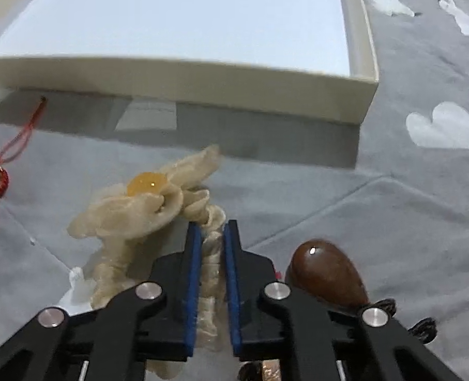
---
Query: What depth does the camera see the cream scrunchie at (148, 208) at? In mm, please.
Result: Roughly 115 mm
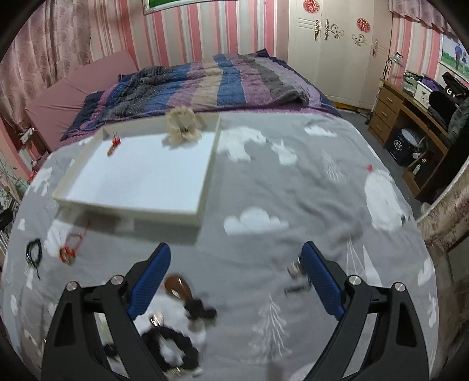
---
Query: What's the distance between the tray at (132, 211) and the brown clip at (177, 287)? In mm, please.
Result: Roughly 117 mm
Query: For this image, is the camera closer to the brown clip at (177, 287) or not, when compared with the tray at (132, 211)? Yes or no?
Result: Yes
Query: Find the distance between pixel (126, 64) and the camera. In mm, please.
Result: Roughly 1809 mm
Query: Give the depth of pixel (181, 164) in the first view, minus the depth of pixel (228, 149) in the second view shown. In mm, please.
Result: -193 mm
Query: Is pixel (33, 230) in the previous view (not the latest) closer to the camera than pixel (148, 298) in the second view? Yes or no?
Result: No
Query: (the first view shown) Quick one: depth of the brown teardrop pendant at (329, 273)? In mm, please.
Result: Roughly 125 mm
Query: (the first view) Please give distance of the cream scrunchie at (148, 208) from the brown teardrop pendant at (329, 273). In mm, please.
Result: Roughly 77 mm
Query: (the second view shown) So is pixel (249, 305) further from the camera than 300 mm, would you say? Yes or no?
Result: No
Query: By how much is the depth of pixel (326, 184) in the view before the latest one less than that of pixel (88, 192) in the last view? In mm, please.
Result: 121 mm
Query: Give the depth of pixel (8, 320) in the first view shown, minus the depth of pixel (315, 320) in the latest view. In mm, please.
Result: -29 mm
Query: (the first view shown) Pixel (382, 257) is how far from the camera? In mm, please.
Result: Roughly 134 mm
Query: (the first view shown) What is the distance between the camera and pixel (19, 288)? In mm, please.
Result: Roughly 129 mm
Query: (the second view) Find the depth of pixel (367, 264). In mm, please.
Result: Roughly 183 mm
